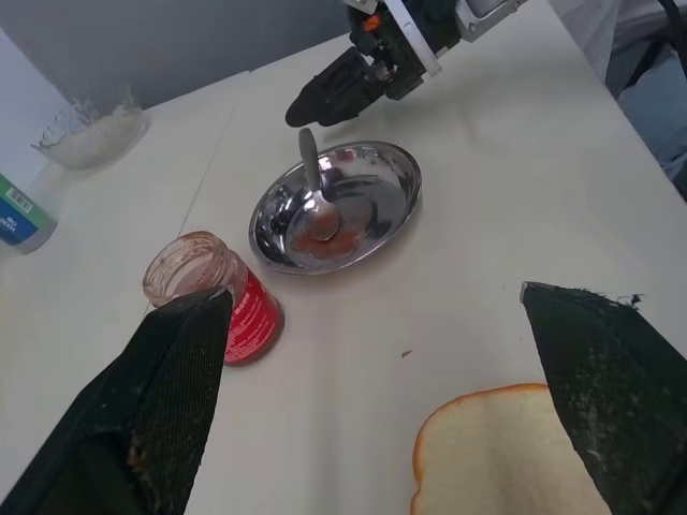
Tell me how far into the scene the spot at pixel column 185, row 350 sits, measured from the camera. 7.2 centimeters
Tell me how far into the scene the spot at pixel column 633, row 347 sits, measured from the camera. 6.4 centimeters
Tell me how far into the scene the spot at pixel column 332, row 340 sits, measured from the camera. 27.1 centimeters
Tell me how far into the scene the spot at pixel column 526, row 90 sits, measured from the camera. 36.3 centimeters
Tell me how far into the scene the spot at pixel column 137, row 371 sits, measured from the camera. 6.3 centimeters
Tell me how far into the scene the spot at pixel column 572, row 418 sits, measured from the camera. 7.9 centimeters
